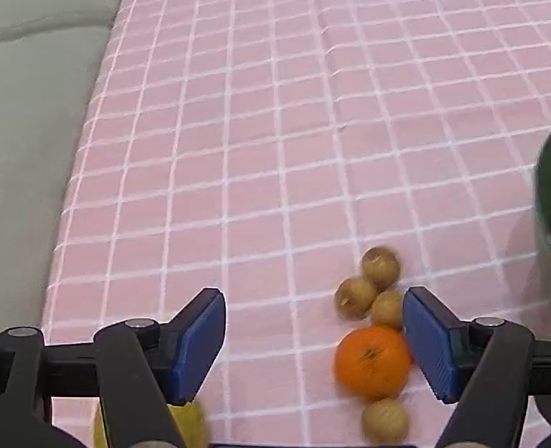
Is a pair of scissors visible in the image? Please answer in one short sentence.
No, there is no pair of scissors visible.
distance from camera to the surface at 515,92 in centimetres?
43.0 centimeters
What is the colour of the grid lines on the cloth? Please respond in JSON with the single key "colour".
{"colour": "white"}
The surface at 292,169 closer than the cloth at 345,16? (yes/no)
Yes
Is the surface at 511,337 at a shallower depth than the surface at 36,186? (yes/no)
Yes
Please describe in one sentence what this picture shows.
A black two-fingered gripper is positioned above a pink cloth with a white grid pattern, on which lie an orange round fruit-like object, several small brownish round objects and a partly hidden yellow object, with a dark green object at the right edge.
